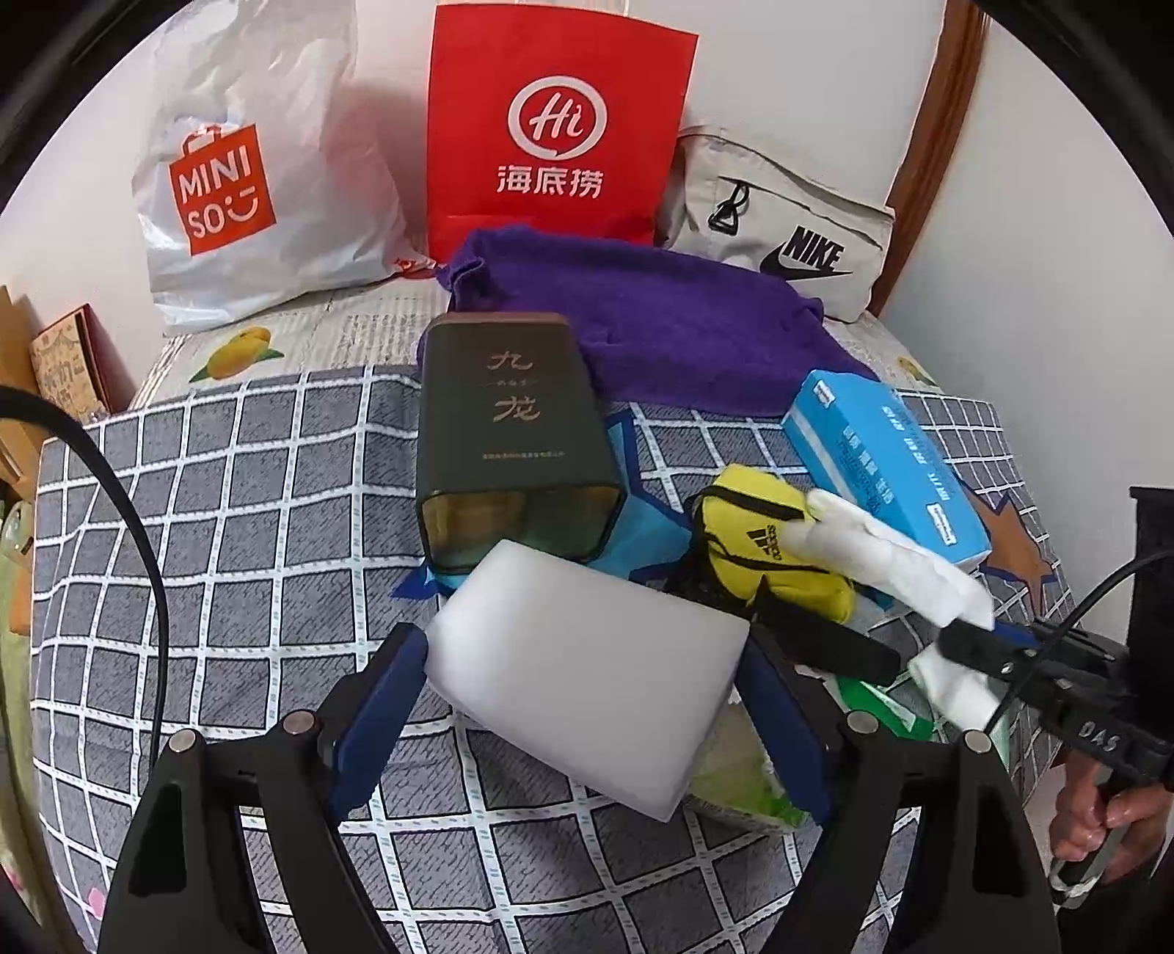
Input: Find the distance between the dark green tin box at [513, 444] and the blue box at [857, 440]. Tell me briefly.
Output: Around 0.203 metres, point to point.
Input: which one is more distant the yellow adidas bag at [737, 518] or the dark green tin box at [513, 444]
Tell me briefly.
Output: The yellow adidas bag is the farther one.
